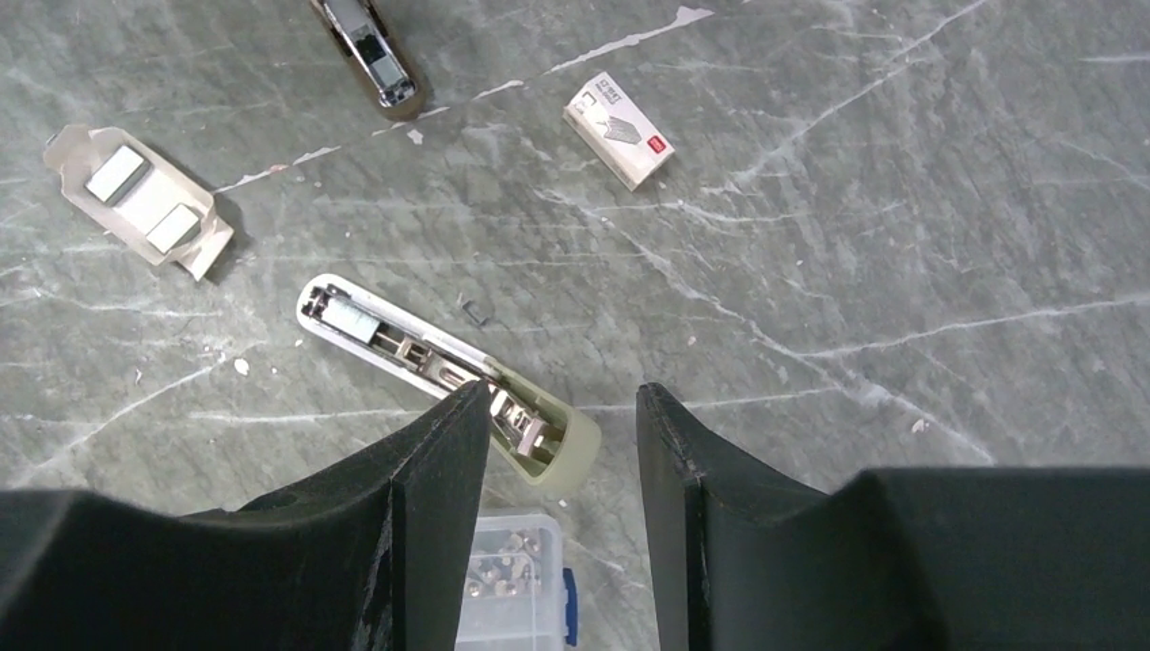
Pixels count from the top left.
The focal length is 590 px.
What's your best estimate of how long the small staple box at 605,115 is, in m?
0.054 metres
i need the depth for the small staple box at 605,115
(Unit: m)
0.293 metres
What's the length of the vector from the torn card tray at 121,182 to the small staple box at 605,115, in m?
0.233 metres
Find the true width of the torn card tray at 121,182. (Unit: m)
0.042 metres
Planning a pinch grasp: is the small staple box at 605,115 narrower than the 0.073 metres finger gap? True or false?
true
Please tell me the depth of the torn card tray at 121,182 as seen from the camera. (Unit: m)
0.275 metres
